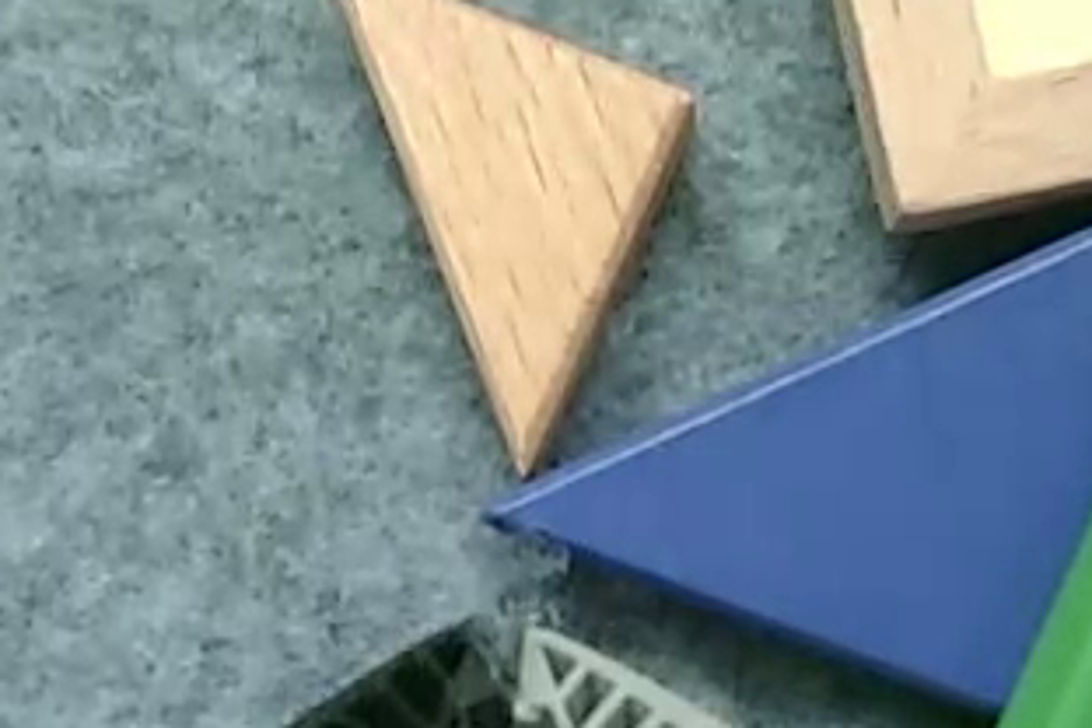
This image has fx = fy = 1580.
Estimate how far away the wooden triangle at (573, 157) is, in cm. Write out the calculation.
True size: about 2.5 cm
Edge pixels: (416, 217), (691, 113)
Apparent size = sqrt((691 - 416)^2 + (217 - 113)^2) = 294 px
Depth = focal length * true size / apparent size = 1580 * 2.5 / 294 = 13.4 cm
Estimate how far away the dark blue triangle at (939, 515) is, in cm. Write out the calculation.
True size: about 2.9 cm
Edge pixels: (859, 341), (1014, 678)
Apparent size = sqrt((1014 - 859)^2 + (678 - 341)^2) = 371 px
Depth = focal length * true size / apparent size = 1580 * 2.9 / 371 = 12.4 cm
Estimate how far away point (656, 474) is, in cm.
12.8
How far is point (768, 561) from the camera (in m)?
0.13
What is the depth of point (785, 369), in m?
0.13
